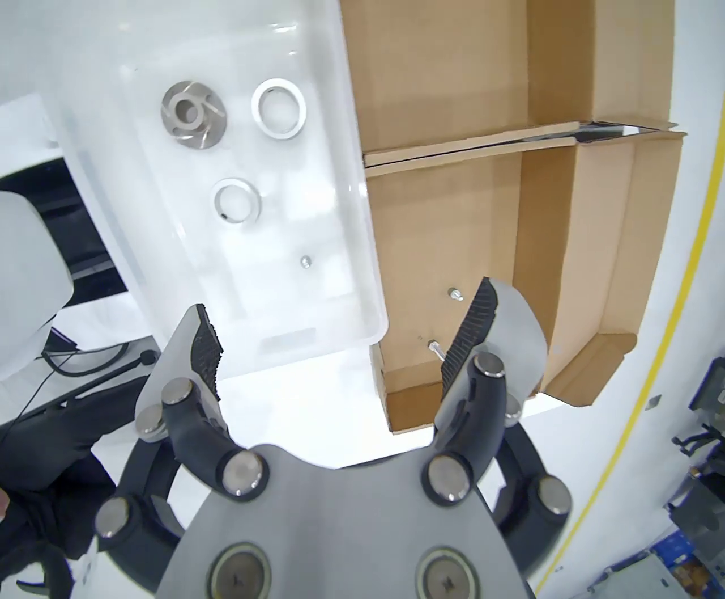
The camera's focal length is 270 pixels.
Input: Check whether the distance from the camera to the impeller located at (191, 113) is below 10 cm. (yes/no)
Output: No.
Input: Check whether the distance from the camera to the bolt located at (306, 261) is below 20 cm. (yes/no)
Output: No.
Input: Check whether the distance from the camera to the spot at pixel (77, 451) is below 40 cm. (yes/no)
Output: No.
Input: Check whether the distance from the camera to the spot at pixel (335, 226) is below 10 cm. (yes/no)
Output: No.
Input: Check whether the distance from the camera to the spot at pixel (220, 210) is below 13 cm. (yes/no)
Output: No.
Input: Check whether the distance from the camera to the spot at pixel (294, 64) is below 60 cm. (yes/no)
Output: Yes.
